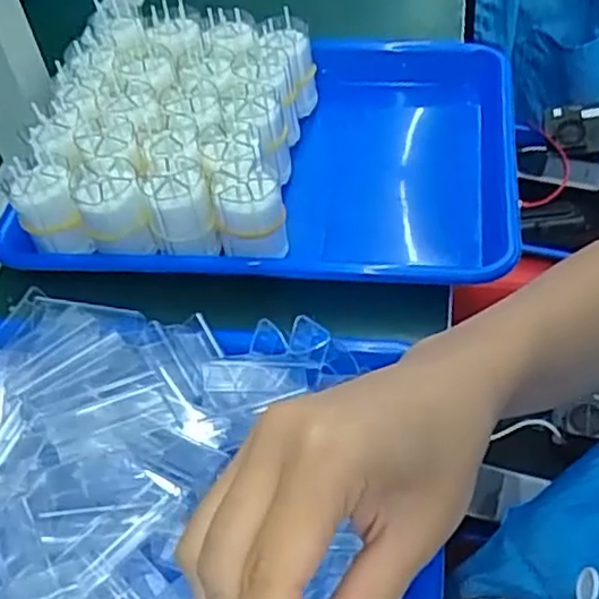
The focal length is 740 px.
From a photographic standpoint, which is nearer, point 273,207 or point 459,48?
point 273,207

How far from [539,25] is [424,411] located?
3.243 feet

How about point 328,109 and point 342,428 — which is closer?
point 342,428

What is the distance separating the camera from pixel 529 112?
112.9 centimetres

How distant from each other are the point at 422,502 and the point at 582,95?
1.066 m

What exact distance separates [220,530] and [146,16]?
0.465 meters

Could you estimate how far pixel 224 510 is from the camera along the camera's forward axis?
0.216 m

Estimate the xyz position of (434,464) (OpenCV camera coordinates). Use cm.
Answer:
(4.2, 5.2, 22.8)

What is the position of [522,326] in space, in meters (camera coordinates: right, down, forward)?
(0.090, 0.011, 0.295)

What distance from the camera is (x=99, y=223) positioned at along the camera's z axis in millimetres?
461

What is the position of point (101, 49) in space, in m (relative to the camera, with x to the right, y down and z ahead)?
(-0.140, -0.176, 0.555)

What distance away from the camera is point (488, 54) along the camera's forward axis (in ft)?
1.856

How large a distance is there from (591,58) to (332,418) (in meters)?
1.036

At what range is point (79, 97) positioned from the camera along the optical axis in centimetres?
51.5

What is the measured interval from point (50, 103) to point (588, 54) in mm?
849

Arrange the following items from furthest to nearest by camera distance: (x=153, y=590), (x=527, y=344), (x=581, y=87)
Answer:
(x=581, y=87) > (x=153, y=590) > (x=527, y=344)

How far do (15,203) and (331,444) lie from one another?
0.335 metres

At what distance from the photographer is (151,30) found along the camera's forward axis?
0.571 m

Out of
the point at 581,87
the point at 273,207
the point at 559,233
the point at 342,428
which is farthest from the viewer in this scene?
the point at 581,87

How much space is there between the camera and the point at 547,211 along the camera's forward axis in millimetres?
914

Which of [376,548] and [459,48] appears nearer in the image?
[376,548]

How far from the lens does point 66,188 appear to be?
46.5 cm

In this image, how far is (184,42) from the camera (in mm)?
552
